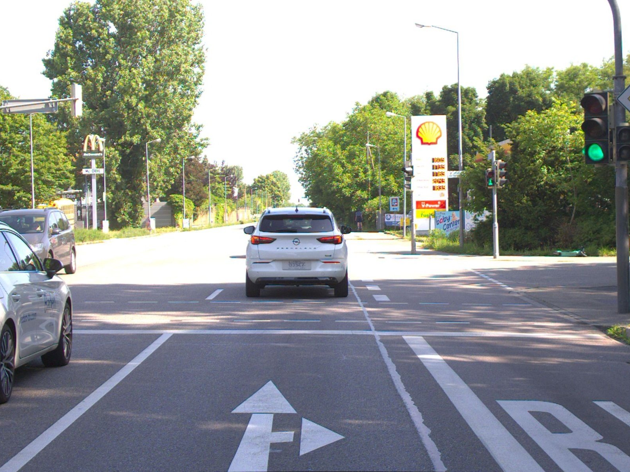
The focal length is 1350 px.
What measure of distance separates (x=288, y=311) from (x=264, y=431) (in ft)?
36.6

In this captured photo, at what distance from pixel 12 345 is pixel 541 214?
39.2m

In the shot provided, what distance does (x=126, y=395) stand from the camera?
1122 centimetres

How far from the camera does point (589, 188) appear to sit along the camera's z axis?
46.9 m

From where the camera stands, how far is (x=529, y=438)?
927 centimetres

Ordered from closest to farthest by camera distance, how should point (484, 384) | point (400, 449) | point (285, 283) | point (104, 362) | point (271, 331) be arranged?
point (400, 449) < point (484, 384) < point (104, 362) < point (271, 331) < point (285, 283)

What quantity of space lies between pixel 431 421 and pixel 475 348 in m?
5.55

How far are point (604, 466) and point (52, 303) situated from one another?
5.60m

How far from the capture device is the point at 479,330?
17681 millimetres

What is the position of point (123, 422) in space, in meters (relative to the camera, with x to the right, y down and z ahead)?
(-1.39, 1.34, 9.78)

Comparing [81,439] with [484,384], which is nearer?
[81,439]

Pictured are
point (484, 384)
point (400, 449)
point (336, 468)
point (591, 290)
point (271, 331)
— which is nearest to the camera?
point (336, 468)

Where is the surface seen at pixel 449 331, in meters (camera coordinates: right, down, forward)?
(1.75, 1.23, 17.48)

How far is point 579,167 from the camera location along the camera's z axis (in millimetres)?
50071

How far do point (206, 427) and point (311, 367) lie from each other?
3819mm

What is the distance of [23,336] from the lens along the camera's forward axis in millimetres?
10884

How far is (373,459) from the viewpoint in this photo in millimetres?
8280

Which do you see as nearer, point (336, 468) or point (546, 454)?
point (336, 468)

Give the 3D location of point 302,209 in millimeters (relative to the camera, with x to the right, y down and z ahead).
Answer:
(-218, -459, 23495)

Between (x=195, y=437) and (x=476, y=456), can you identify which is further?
(x=195, y=437)

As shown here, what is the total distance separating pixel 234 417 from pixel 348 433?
3.21 ft

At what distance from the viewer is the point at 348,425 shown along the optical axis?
380 inches

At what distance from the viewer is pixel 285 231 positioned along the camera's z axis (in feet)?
75.9
